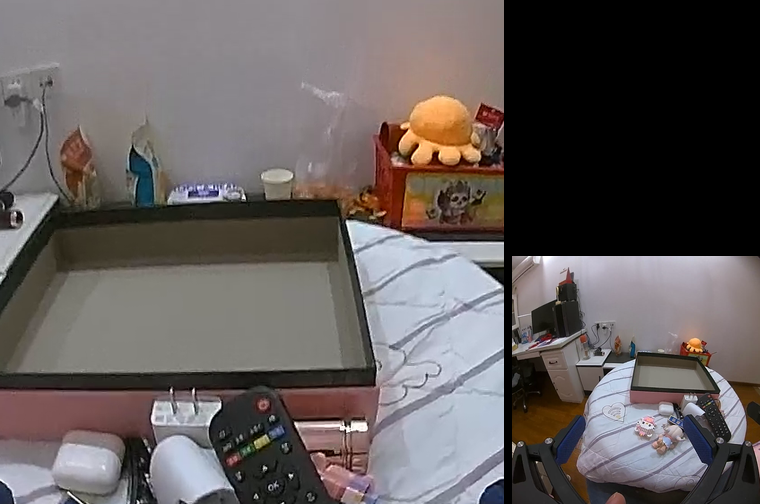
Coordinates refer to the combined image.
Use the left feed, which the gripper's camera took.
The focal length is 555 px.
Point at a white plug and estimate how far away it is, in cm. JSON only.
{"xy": [184, 417], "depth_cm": 31.0}
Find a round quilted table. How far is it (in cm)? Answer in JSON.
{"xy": [478, 430], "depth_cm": 33.4}
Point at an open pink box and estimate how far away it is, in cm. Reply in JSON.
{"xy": [38, 408], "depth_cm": 33.8}
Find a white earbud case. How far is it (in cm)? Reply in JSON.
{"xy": [88, 463], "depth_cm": 32.1}
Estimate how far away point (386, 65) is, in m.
1.18
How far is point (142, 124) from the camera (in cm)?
129.3
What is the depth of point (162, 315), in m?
0.46
